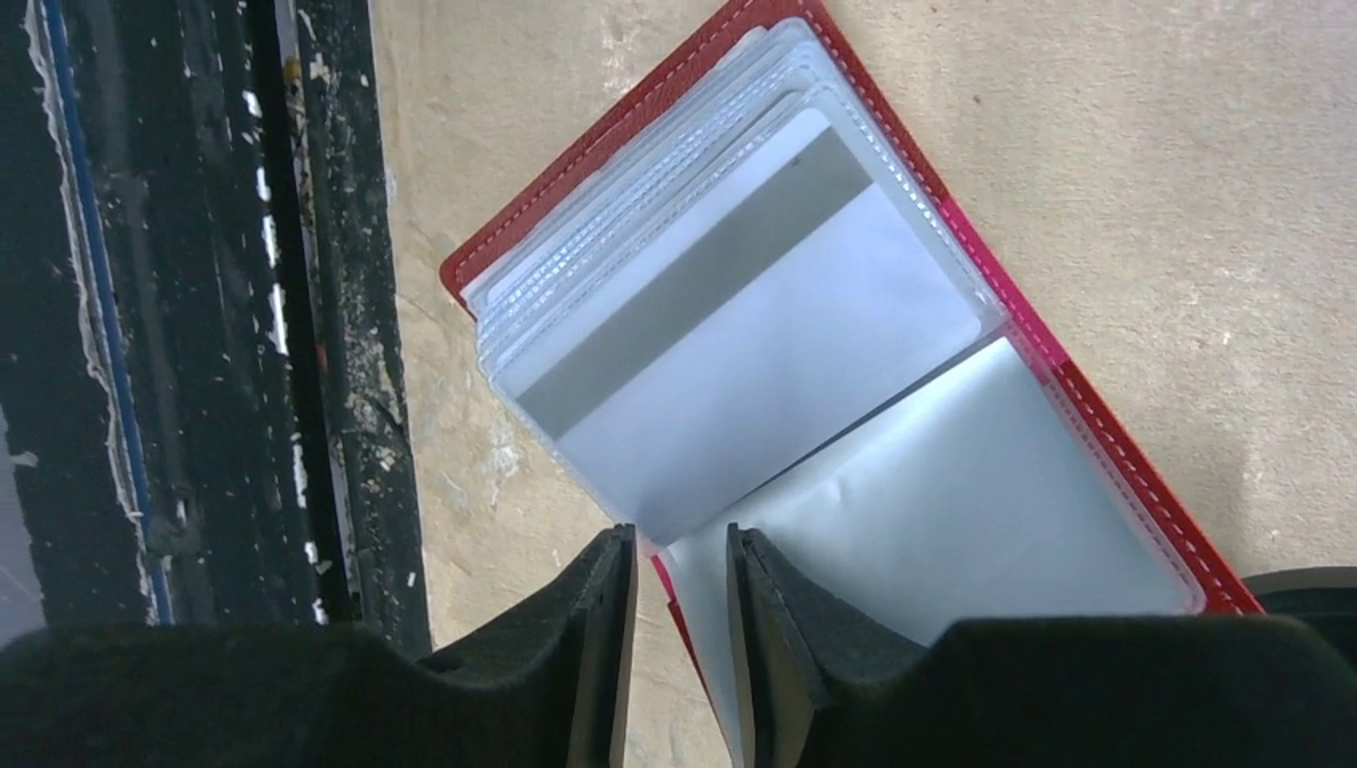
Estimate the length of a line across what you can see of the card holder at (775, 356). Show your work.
True span ~ 9.6 cm
Edges: (656, 551), (1015, 290)
Span in the image = sqrt((1015 - 656)**2 + (551 - 290)**2) = 444 px
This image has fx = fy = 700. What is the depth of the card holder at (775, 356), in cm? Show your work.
Depth = focal length * true span / span in the image = 700 * 9.6 / 444 = 15.1 cm
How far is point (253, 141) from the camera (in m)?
0.183
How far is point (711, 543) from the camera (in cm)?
15.5
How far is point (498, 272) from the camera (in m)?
0.159
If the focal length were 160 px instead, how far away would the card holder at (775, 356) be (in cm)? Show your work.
Depth = focal length * true span / span in the image = 160 * 9.6 / 444 = 3.5 cm
